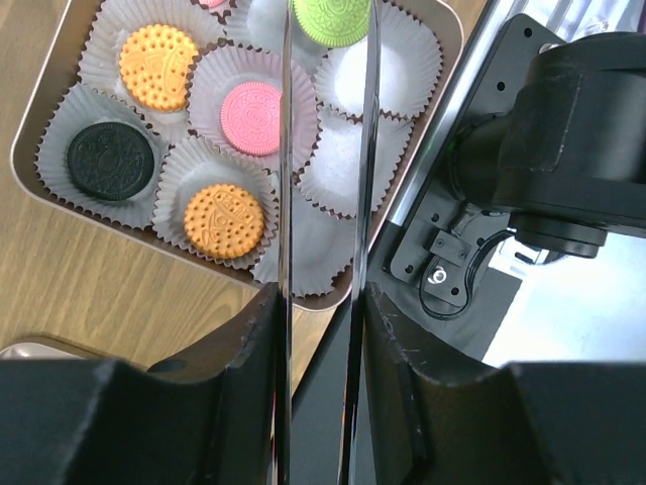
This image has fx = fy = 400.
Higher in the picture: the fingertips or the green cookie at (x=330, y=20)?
The green cookie at (x=330, y=20).

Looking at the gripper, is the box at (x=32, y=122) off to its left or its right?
Left.

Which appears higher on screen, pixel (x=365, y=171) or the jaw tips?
Pixel (x=365, y=171).

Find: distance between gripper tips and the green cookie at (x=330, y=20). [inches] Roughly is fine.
5 in.

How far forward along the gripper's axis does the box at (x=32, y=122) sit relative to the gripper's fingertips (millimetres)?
88 mm.

